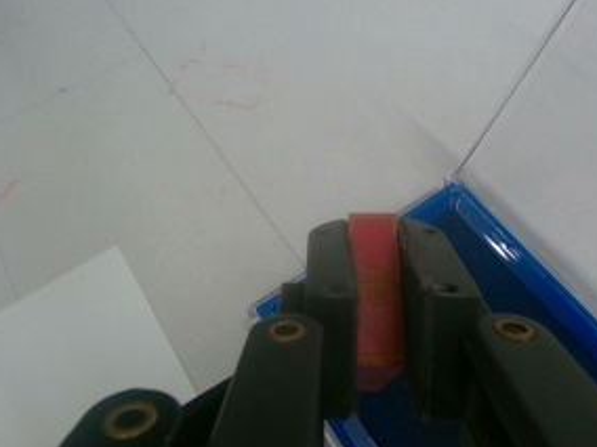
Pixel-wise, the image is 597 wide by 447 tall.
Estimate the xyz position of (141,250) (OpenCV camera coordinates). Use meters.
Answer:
(-0.059, 0.010, 0.177)

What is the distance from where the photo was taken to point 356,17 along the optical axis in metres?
0.229

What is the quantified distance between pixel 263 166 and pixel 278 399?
141mm

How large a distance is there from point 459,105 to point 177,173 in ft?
0.405

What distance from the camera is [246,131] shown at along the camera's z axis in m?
0.200

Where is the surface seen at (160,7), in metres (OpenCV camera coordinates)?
(-0.071, -0.113, 0.246)

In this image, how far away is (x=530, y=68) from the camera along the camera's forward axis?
202mm

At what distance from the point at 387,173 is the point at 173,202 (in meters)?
0.086

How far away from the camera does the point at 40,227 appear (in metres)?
0.186

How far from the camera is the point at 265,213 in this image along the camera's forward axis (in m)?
0.179

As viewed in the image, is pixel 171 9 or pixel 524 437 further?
pixel 171 9

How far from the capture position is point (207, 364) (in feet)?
0.502

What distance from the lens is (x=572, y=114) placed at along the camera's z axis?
18.7cm

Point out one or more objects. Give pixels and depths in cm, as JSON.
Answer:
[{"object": "blue case", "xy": [516, 286], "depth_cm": 13.8}]

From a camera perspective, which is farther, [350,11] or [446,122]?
[350,11]

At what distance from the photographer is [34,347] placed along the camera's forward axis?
16.3cm

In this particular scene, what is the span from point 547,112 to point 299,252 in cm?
12.3

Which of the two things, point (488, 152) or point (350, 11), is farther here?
point (350, 11)
